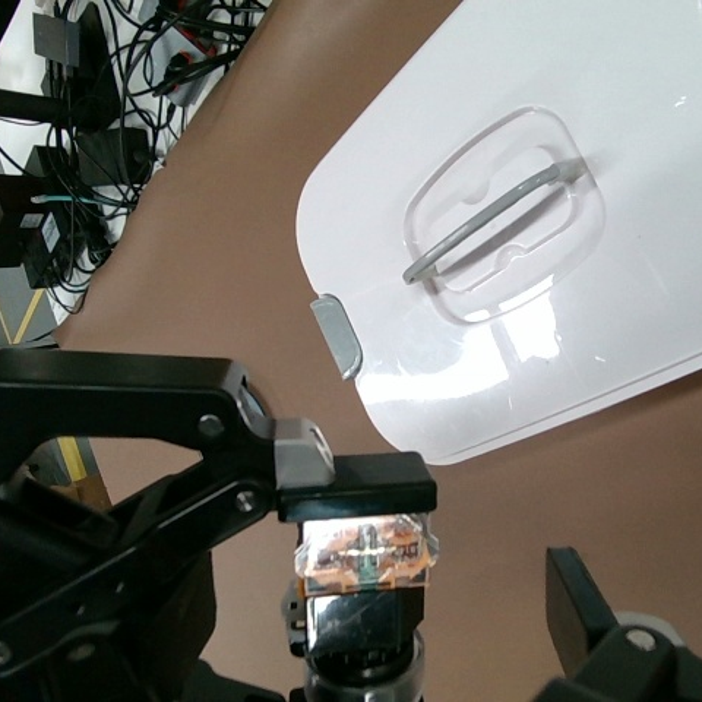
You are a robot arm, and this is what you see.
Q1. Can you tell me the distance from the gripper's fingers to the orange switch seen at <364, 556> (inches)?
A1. Approx. 1.5 inches.

